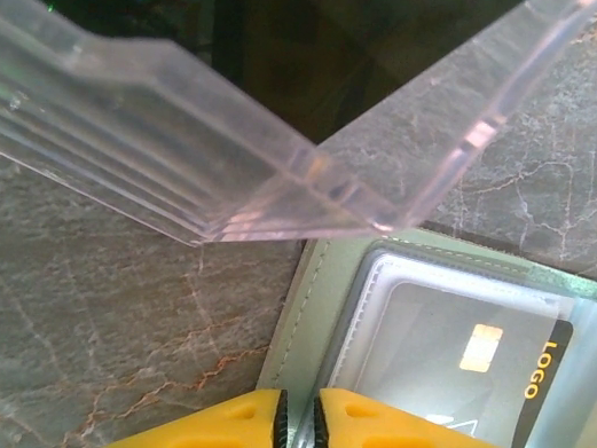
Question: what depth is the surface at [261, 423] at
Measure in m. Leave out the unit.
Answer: 0.072

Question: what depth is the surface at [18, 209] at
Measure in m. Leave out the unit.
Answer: 0.067

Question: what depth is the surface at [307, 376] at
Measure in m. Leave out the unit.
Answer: 0.092

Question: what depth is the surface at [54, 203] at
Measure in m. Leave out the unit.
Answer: 0.069

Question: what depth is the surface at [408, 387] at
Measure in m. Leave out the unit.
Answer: 0.099

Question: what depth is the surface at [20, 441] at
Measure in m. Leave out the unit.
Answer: 0.077

